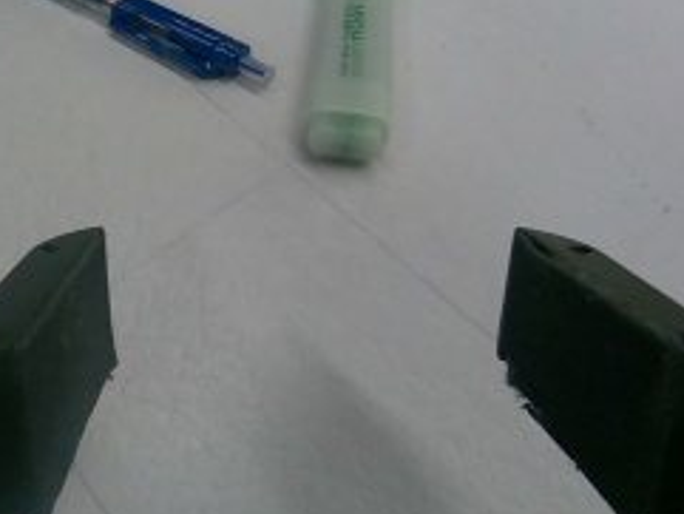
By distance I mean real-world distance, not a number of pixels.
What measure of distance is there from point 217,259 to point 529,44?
0.450 ft

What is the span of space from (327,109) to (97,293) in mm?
103

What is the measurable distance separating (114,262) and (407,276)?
0.250 ft

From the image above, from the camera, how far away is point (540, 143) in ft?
0.645

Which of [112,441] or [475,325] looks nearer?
[112,441]

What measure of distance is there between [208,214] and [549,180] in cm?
9.9

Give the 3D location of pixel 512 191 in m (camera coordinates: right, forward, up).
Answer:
(0.048, 0.184, 0.019)

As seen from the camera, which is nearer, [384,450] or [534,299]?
[534,299]

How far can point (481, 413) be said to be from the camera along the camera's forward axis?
14.8cm

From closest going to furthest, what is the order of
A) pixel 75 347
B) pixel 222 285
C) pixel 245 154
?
pixel 75 347
pixel 222 285
pixel 245 154

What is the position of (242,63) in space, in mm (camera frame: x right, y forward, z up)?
(-32, 191, 61)

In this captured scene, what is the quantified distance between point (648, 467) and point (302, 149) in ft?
0.420

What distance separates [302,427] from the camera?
0.459 feet

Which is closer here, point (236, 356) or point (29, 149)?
point (236, 356)

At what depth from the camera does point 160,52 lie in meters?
0.193

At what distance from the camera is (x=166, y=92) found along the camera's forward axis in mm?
188

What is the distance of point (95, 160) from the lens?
0.171 meters

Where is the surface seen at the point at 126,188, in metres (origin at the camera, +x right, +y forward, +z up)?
(-0.061, 0.167, 0.019)

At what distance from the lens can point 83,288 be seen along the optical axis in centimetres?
8.2

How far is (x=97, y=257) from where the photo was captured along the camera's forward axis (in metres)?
0.088

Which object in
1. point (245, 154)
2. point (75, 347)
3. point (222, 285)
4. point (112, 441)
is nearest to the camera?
point (75, 347)

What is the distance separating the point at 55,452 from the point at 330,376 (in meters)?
0.082

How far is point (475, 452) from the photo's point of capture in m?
0.143
